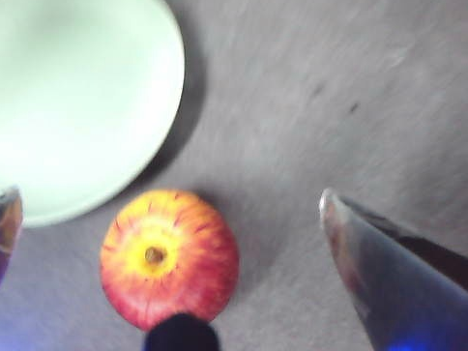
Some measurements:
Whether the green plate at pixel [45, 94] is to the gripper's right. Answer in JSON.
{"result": false}

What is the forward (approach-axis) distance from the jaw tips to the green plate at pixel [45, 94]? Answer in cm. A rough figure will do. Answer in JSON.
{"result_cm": 19}

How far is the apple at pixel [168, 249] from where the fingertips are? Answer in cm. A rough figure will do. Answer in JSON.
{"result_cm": 8}

